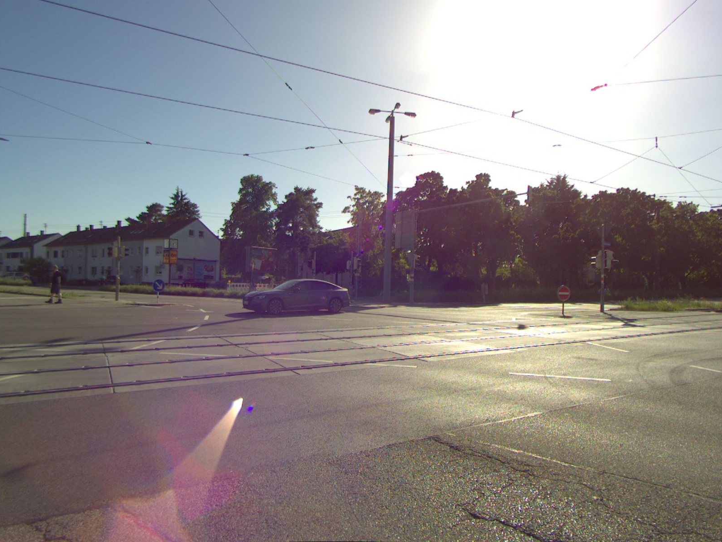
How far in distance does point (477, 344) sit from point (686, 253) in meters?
69.8

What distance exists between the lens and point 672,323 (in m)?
15.1

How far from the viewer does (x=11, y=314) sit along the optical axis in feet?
44.8

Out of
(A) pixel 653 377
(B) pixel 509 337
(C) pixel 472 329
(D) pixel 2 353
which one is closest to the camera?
(A) pixel 653 377

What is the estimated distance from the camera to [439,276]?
5741 centimetres

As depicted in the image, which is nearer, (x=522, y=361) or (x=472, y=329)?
(x=522, y=361)

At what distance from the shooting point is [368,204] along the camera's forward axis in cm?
5649

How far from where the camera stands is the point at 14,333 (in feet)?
32.6

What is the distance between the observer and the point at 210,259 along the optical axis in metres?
65.7

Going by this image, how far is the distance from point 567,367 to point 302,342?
204 inches

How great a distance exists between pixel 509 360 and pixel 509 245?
38.1 meters

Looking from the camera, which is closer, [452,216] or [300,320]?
[300,320]

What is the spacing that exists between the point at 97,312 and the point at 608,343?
50.1 feet

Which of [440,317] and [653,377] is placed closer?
[653,377]

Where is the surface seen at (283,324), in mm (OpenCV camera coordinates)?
(-2318, 1528, 13054)

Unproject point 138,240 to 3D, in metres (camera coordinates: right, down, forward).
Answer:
(-32.71, -4.28, 63.77)

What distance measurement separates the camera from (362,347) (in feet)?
29.7

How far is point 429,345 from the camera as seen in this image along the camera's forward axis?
9633 millimetres

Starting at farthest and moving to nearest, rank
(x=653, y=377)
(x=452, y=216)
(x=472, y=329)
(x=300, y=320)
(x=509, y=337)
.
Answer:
(x=452, y=216), (x=300, y=320), (x=472, y=329), (x=509, y=337), (x=653, y=377)

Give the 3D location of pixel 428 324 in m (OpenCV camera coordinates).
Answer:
(2.01, 1.56, 13.52)

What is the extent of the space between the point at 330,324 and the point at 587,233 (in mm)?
49517

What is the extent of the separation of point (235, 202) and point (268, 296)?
64107mm

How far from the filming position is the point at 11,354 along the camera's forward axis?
755 cm
